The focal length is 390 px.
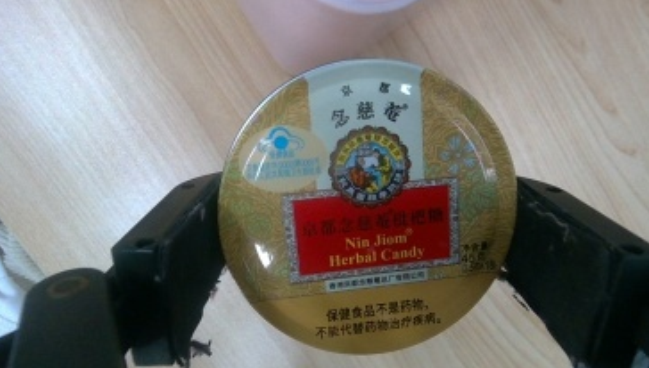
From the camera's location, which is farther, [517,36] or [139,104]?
[517,36]

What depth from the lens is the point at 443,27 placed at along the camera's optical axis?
0.778 feet

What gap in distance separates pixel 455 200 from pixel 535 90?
0.211 m

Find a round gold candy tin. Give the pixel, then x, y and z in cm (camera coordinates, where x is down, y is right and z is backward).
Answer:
[368,204], at (0.4, 0.9, -8.2)

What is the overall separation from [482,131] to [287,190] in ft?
0.140

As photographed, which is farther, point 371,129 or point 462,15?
point 462,15

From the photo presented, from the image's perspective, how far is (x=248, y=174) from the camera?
0.264 feet

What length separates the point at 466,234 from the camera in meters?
0.085

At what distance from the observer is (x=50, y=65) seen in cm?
20.4

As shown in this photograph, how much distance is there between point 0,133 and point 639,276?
0.877 feet

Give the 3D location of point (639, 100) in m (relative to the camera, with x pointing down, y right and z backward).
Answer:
(-0.057, 0.217, -0.266)

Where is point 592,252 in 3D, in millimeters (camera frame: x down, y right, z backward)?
(12, 48, -69)

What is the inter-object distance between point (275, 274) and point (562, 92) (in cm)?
25.3

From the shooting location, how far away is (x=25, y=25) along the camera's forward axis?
200mm

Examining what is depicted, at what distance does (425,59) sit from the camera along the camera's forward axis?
23.7cm

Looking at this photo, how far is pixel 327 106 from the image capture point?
7.8 centimetres

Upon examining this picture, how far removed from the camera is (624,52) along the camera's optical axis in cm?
26.0

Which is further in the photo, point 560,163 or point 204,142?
point 560,163
